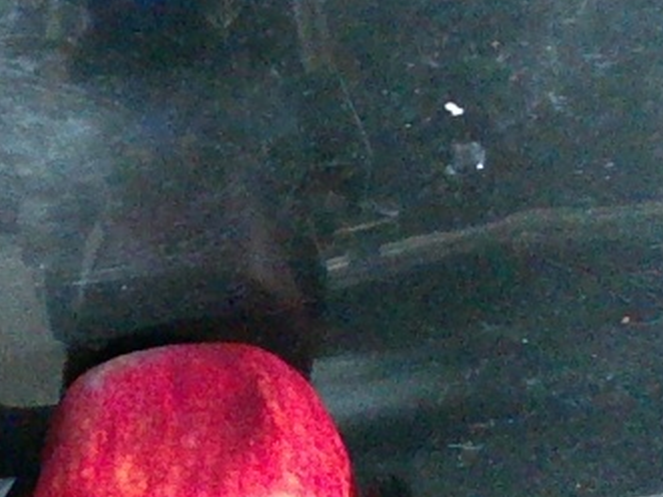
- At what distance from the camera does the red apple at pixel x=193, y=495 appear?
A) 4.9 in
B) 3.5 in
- A) 4.9 in
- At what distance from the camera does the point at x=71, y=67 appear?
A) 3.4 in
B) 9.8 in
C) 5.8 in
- C) 5.8 in
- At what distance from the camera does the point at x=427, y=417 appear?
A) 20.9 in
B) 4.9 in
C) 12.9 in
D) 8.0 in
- D) 8.0 in
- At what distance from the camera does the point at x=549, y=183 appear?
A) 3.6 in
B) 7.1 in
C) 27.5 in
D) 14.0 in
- B) 7.1 in
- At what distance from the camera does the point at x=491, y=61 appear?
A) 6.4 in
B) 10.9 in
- A) 6.4 in
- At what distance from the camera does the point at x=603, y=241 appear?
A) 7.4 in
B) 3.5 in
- A) 7.4 in
